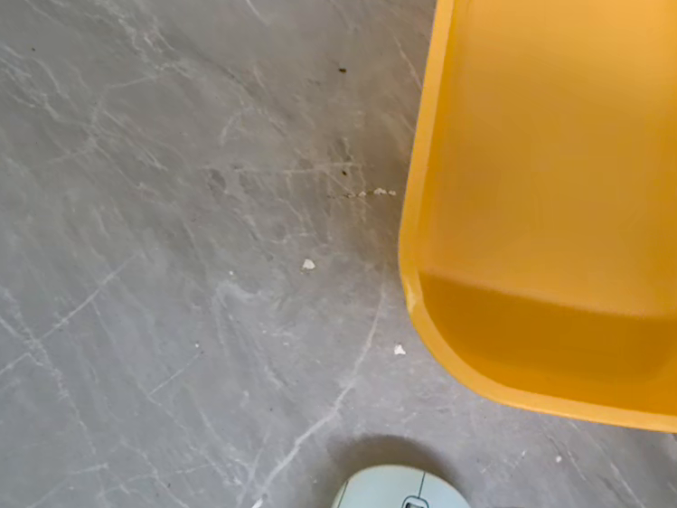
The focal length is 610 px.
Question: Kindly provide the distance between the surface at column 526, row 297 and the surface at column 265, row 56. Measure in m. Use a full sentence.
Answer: The actual distance between the surface at column 526, row 297 and the surface at column 265, row 56 is close to 0.15 m.

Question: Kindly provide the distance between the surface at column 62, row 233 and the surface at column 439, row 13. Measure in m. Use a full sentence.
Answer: The actual distance between the surface at column 62, row 233 and the surface at column 439, row 13 is close to 0.16 m.

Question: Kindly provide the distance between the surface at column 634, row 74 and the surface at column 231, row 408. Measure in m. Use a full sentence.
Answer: The actual distance between the surface at column 634, row 74 and the surface at column 231, row 408 is close to 0.23 m.

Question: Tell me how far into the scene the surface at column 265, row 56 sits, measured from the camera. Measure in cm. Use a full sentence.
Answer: The surface at column 265, row 56 sits 28 cm from the camera.

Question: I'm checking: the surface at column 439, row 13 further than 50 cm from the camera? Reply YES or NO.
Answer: NO.

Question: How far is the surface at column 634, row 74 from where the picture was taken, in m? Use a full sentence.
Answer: From the viewpoint of this photo, the surface at column 634, row 74 is 0.28 m away.

